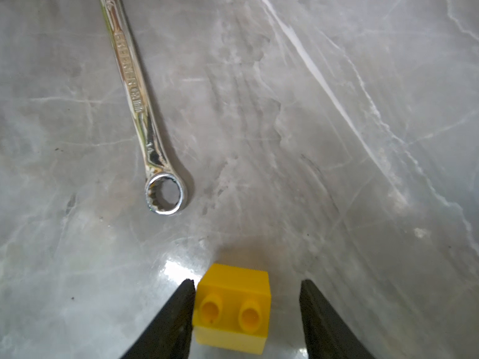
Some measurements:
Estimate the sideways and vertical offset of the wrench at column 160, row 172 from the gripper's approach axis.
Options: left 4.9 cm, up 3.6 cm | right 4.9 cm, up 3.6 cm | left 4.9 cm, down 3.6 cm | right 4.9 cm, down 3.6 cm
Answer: left 4.9 cm, up 3.6 cm
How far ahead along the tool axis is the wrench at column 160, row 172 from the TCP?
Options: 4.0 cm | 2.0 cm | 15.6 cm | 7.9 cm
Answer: 4.0 cm
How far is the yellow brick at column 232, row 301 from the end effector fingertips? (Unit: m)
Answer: 0.011 m
